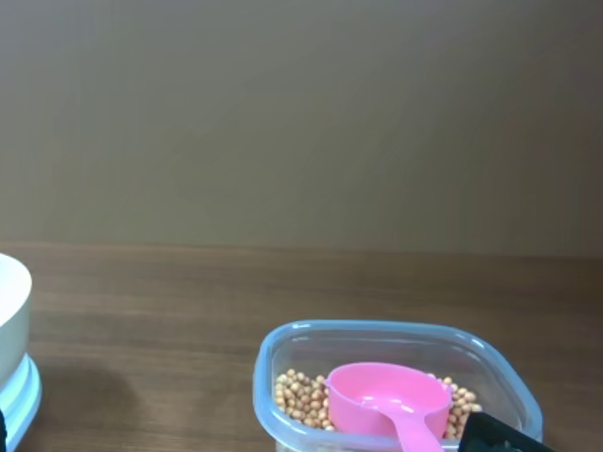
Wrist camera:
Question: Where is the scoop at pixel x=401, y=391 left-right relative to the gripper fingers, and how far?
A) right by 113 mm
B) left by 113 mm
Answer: A

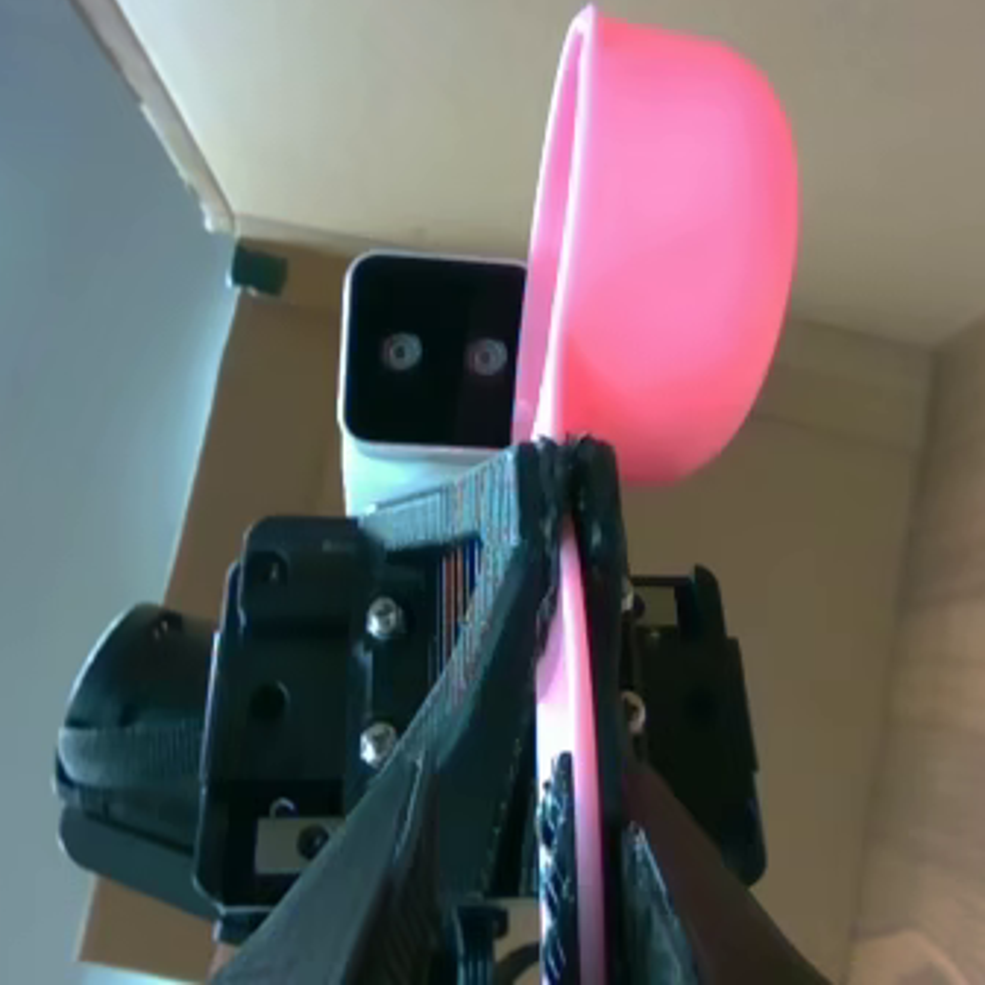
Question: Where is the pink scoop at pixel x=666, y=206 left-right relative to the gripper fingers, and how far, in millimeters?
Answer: right by 18 mm

